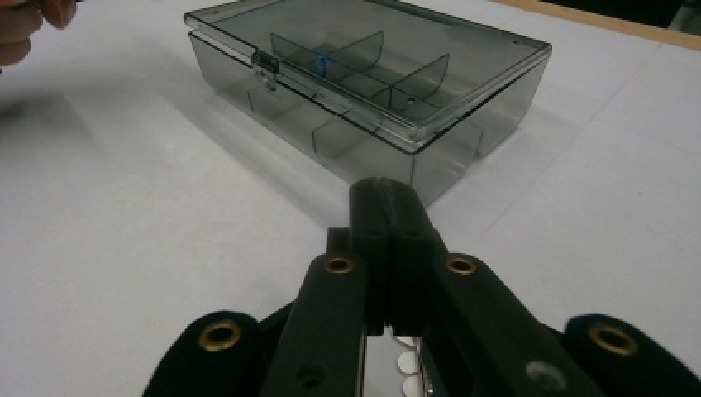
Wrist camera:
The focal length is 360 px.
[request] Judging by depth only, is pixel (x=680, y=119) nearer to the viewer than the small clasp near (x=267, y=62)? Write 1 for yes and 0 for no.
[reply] 0
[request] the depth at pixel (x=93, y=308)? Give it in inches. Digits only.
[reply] 5.6
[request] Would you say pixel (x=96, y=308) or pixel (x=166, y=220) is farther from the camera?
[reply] pixel (x=166, y=220)
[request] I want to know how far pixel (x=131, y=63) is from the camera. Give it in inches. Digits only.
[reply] 11.8
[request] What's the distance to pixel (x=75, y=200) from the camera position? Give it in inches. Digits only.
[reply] 7.4
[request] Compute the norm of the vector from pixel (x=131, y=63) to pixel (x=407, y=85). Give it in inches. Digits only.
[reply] 9.3
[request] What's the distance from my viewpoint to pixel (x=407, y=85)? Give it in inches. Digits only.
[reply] 8.7
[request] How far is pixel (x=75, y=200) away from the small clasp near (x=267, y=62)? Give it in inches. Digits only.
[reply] 4.9
